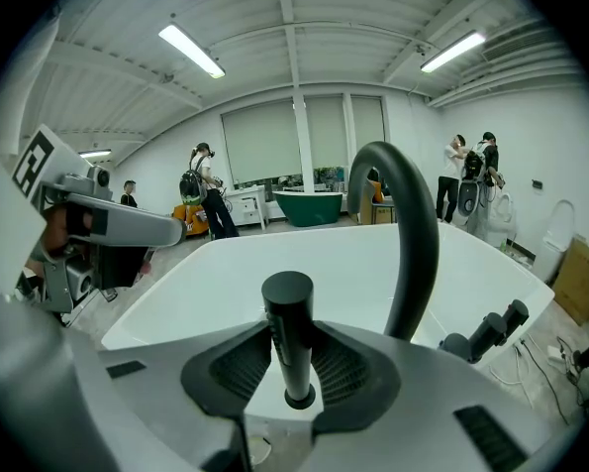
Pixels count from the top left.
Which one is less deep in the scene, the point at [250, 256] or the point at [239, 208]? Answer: The point at [250, 256].
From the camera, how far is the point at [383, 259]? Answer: 70cm.
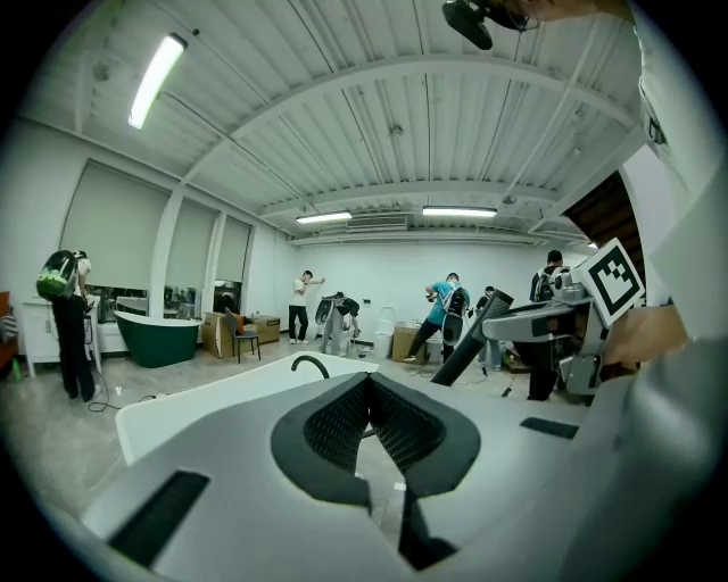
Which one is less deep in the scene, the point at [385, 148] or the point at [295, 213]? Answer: The point at [385, 148].
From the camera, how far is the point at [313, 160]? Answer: 189cm.
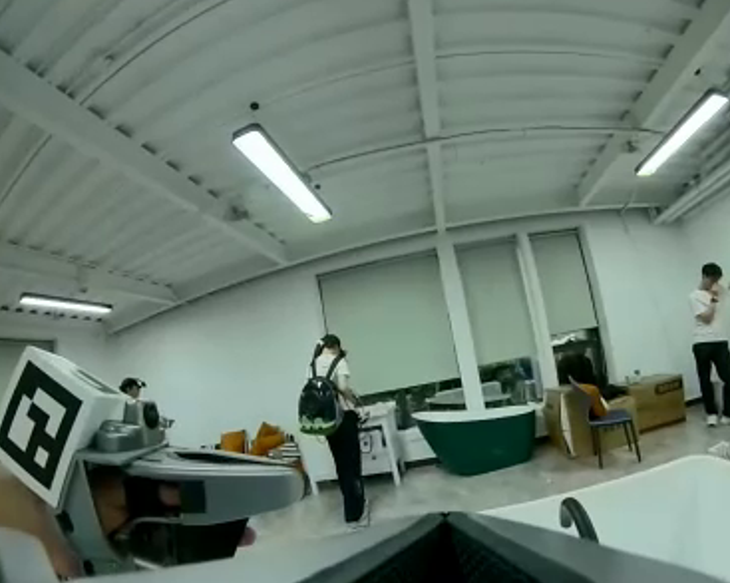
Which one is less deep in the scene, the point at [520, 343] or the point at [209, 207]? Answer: The point at [209, 207].
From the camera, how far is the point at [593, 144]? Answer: 216cm.
